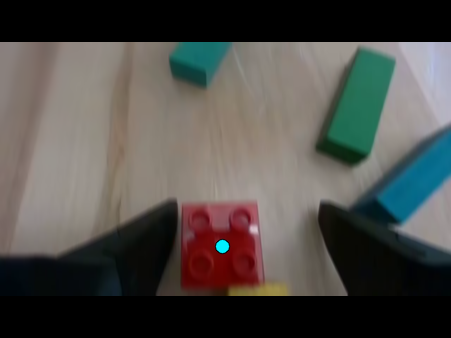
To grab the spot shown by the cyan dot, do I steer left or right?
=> Left.
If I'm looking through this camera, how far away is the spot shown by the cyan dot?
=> Approx. 87 millimetres.
